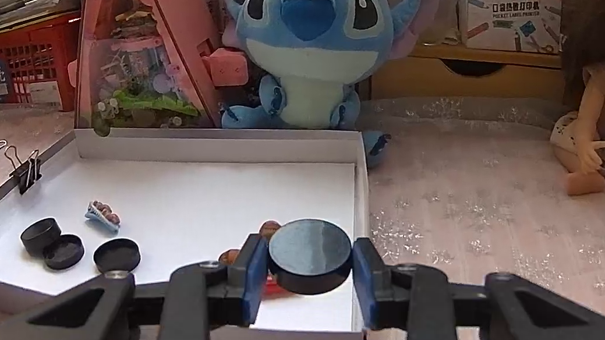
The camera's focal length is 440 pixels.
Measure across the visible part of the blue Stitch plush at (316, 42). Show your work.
Actual span ≈ 20.0 cm
Edges: (224, 41), (414, 45)
Span in the image = √((414 − 224)² + (45 − 41)²) = 190 px
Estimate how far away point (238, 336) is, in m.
0.193
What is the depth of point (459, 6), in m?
0.464
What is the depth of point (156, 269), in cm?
27.5
